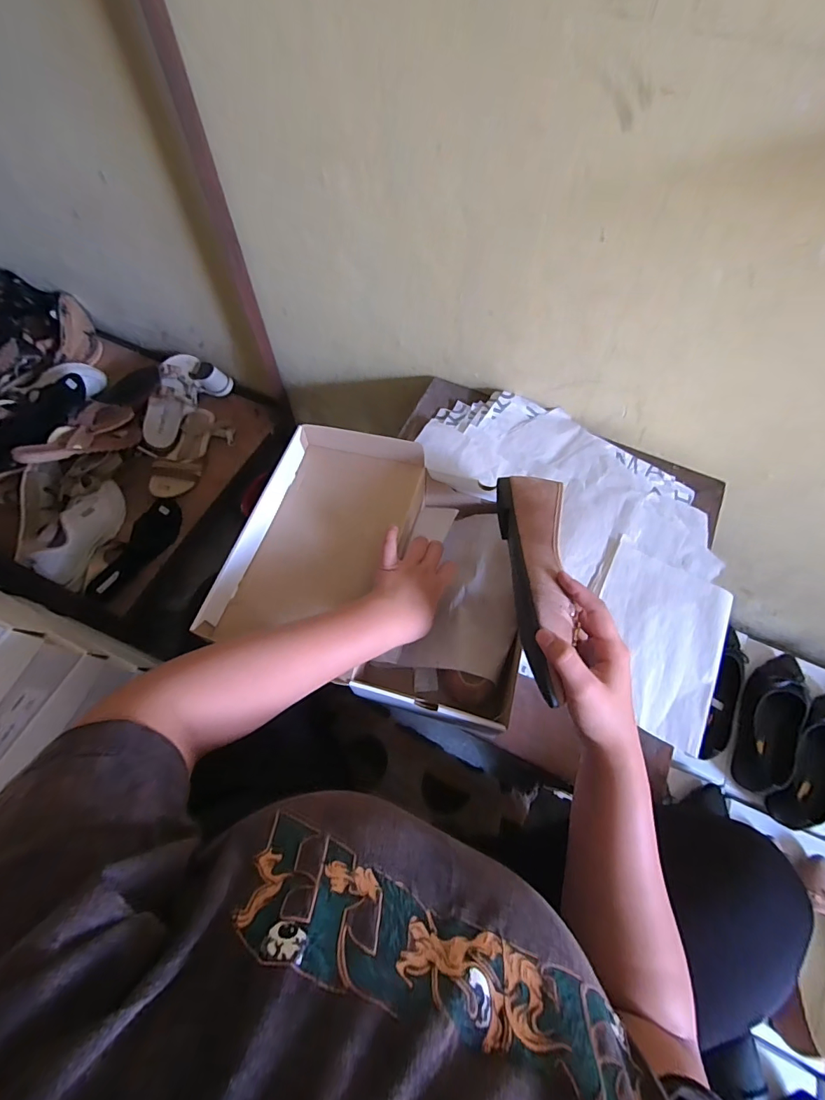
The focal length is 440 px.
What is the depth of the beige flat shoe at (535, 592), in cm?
41.8
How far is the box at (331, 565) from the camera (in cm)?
54.2
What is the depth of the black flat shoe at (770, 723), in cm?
76.2
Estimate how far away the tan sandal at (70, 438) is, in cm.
87.2
